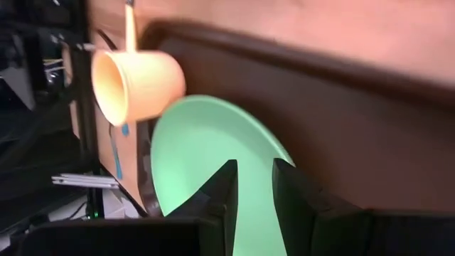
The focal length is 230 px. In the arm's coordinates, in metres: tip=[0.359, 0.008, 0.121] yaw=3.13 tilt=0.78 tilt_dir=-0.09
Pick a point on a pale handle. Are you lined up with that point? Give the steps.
Pale handle: pixel (130, 36)
Where the gripper would land if it went straight down: (346, 120)
Error right in the image ≈ -0.336 m
Error up in the image ≈ 0.080 m
Image right, in the arm's axes = (cos(yaw), sin(yaw)) = (cos(3.13), sin(3.13)) = (-1.000, 0.012)
Image up, in the arm's axes = (-sin(yaw), cos(yaw)) = (-0.012, -1.000)
Move = error right × image right + error up × image up = -0.336 × (-1.000, 0.012) + 0.080 × (-0.012, -1.000) = (0.335, -0.084) m
Goal = tip + move = (0.359, 0.008) + (0.335, -0.084) = (0.694, -0.076) m
Length of the move = √(0.335² + (-0.084)²) = 0.345 m
Lined up (within 0.02 m)? 0.345 ≥ 0.02, so no
